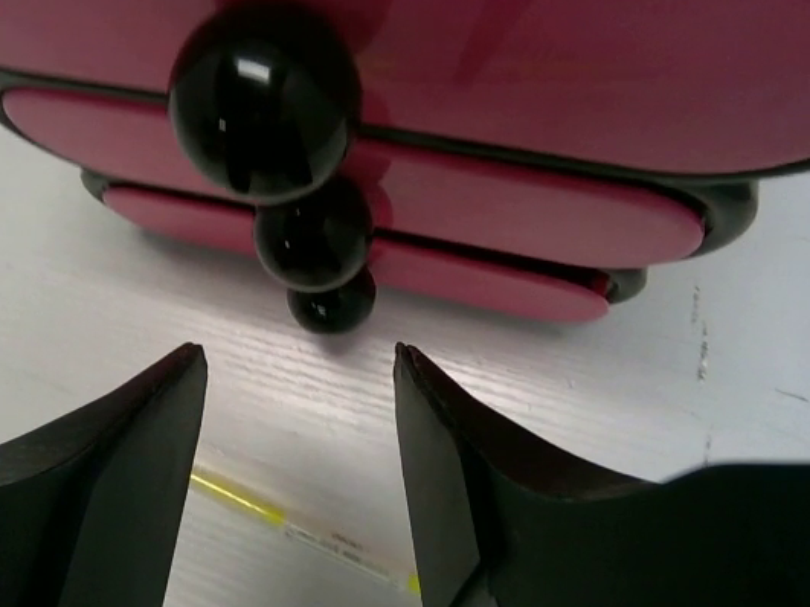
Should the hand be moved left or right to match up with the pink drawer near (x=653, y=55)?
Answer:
right
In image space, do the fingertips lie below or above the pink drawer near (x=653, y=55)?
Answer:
below
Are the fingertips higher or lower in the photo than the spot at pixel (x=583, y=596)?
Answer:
higher
